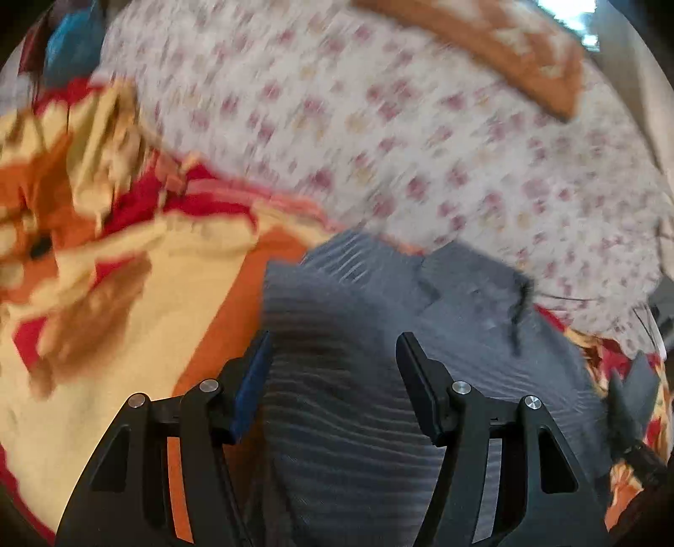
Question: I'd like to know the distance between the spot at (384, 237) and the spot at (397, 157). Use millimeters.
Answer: 99 mm

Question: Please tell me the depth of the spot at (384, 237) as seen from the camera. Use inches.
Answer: 12.1 in

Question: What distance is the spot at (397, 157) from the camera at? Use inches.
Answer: 10.9 in

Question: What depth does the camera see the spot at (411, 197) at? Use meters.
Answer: 0.288 m

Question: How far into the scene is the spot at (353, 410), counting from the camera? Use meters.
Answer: 0.119 m

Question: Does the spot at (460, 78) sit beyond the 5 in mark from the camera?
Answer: yes

